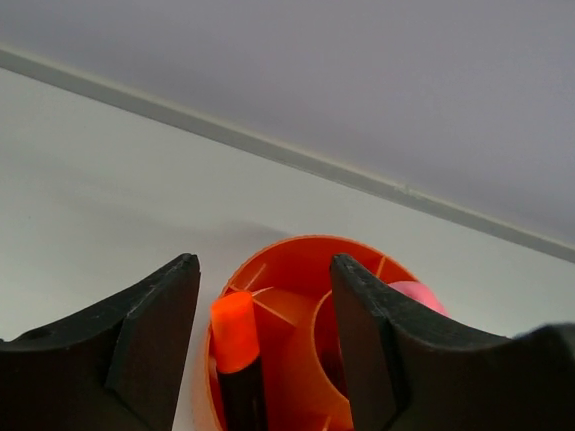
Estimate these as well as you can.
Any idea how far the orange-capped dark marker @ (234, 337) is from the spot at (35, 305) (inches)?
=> 6.2 inches
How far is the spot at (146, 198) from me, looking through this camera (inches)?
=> 12.8 inches
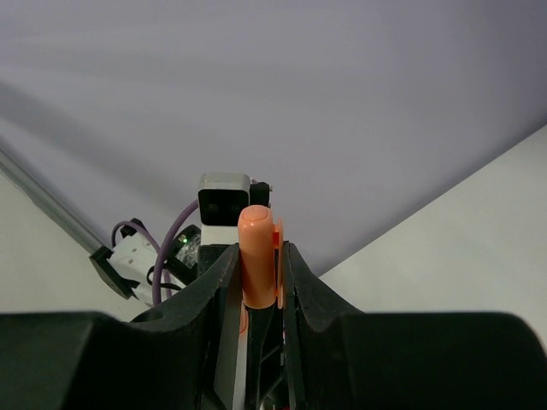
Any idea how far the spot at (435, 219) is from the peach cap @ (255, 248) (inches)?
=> 24.5 inches
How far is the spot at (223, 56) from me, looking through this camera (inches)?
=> 24.8 inches
